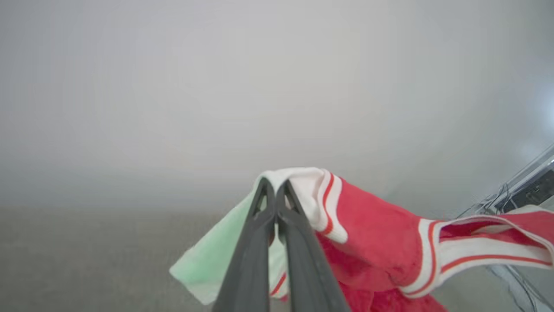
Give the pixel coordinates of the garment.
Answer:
(376, 234)

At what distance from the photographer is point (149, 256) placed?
242 millimetres

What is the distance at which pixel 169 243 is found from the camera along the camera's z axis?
0.869 ft
